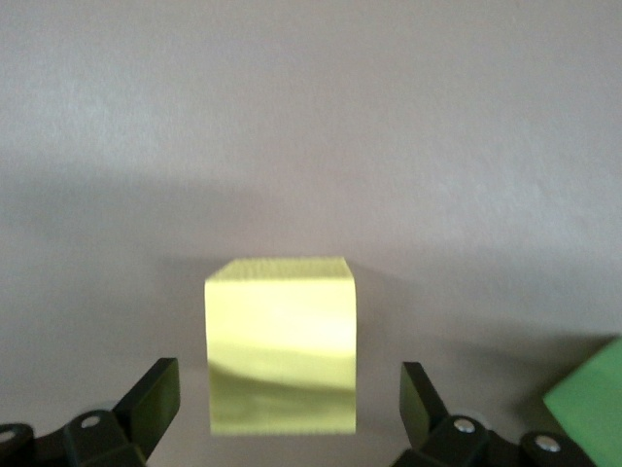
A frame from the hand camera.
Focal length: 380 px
### Taking x as the pixel column, increasing rightward, which object would argmax over x return: the yellow block @ (282, 313) or the green block @ (584, 403)?
the green block

### If your gaze crosses the photo side to side and lands on the yellow block @ (282, 313) later than the green block @ (584, 403), which edge is it heading toward, right or left?
left

